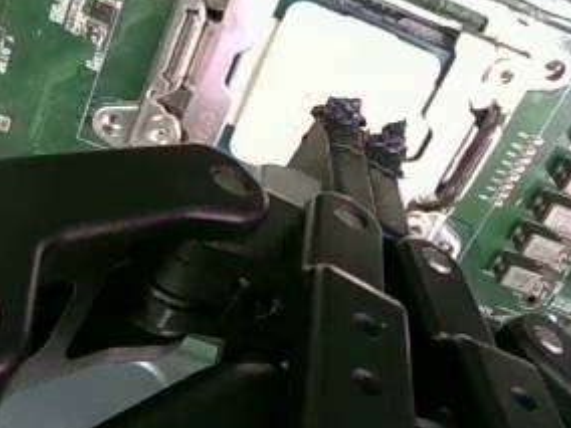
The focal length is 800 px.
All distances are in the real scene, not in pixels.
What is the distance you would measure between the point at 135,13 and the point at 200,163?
0.287ft

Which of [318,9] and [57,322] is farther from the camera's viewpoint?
[318,9]

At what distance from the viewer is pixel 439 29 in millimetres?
184

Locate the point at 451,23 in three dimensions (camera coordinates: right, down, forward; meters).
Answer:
(0.038, -0.044, 0.183)

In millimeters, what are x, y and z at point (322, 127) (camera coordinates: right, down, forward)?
(7, -17, 157)

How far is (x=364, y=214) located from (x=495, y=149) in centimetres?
9.1

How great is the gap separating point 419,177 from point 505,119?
2.5 cm

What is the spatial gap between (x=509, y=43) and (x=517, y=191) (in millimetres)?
42

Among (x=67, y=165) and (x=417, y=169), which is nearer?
(x=67, y=165)

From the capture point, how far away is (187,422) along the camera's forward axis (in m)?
0.076

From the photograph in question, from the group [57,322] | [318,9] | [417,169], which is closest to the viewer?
[57,322]

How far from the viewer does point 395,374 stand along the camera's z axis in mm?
85

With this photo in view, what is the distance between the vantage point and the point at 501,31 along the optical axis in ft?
0.610

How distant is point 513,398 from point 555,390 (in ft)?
0.066

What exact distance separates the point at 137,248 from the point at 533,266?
14.4 centimetres

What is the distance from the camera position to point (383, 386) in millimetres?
82

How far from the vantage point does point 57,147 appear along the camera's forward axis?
0.204 metres

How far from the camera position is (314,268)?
0.328 ft

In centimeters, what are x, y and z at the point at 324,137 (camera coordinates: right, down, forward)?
(0.8, -1.5, 15.3)

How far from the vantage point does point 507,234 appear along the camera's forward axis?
0.216m

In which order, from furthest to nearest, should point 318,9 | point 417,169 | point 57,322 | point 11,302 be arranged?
point 417,169
point 318,9
point 57,322
point 11,302

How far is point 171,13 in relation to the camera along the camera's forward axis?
18.5 cm

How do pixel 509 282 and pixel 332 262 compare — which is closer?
pixel 332 262
